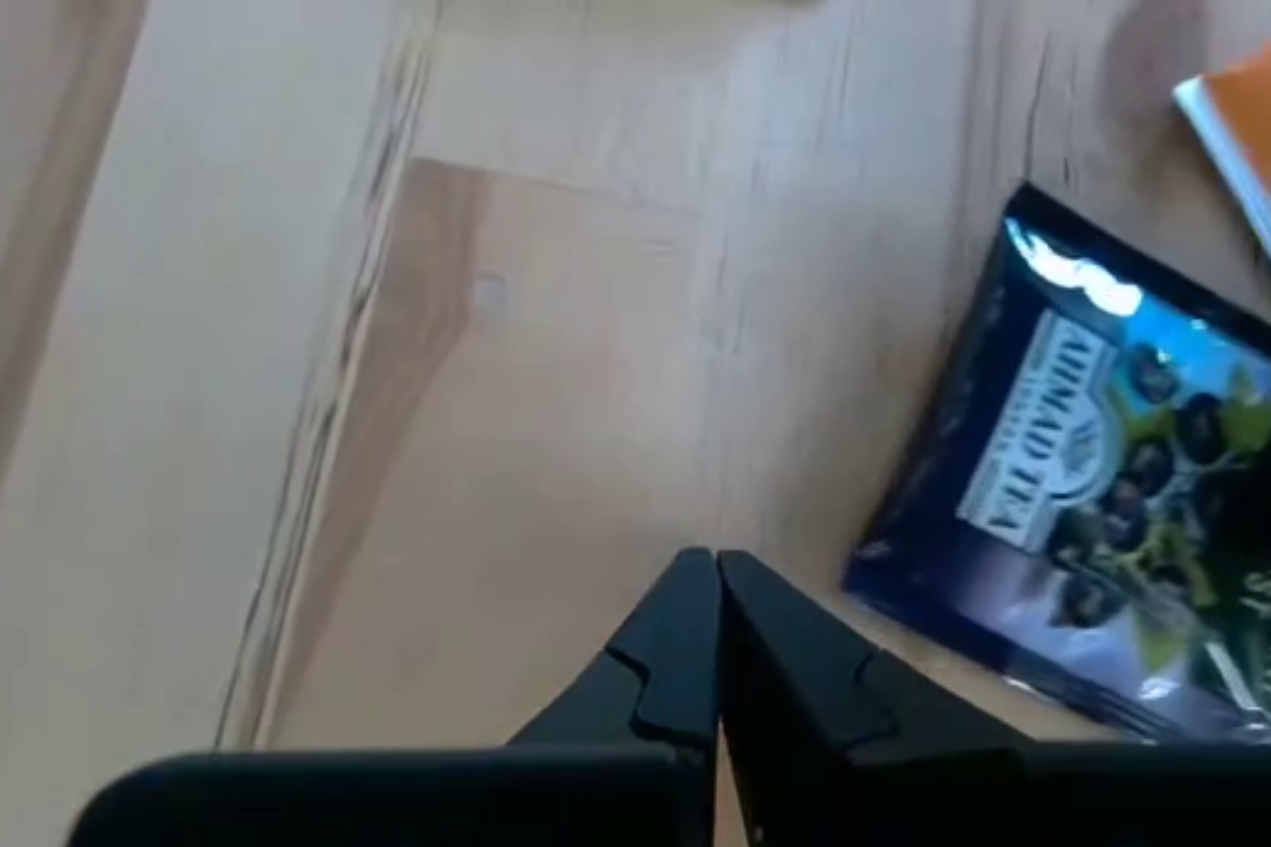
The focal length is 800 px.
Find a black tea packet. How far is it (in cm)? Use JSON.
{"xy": [1117, 389], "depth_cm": 10.6}
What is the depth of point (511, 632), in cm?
10.5
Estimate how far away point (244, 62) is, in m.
0.12
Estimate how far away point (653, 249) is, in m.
0.11
